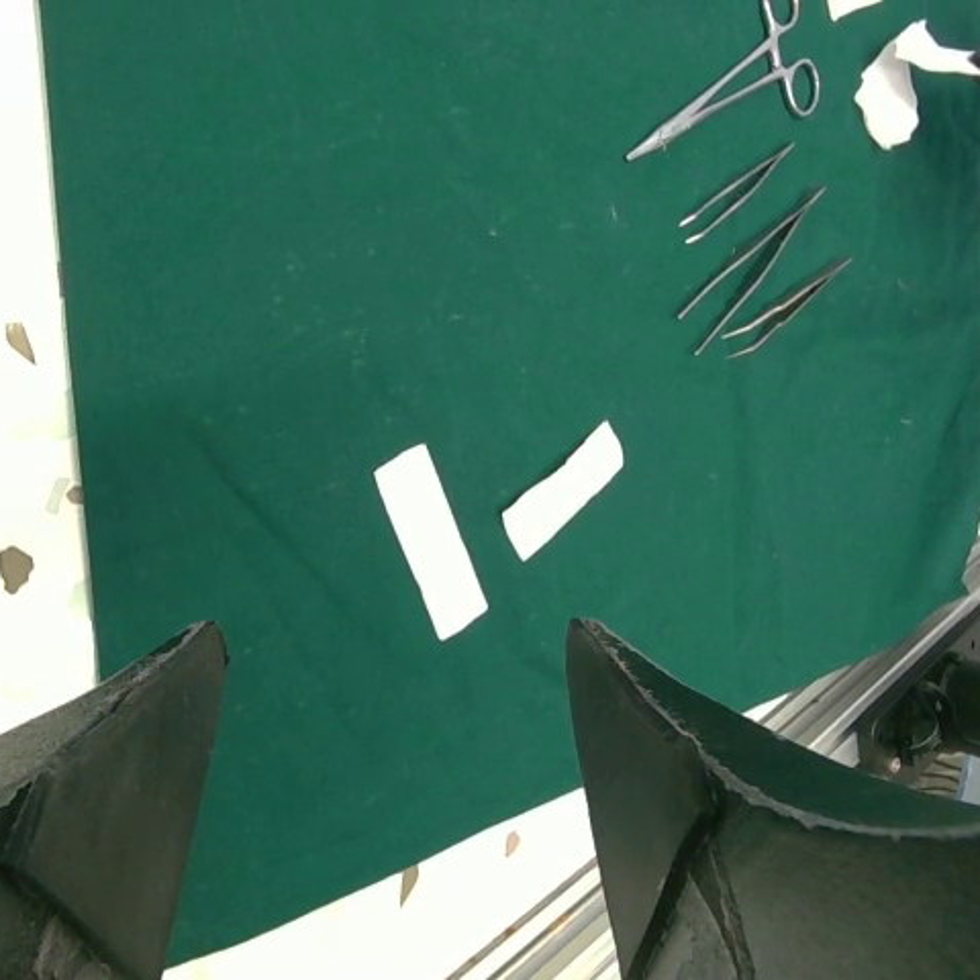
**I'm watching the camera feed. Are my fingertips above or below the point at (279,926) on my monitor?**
above

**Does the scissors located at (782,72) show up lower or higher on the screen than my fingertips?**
higher

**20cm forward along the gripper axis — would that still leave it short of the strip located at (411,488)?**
no

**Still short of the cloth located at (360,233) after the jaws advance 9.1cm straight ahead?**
yes

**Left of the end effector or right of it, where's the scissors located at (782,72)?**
right

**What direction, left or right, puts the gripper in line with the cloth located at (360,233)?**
left

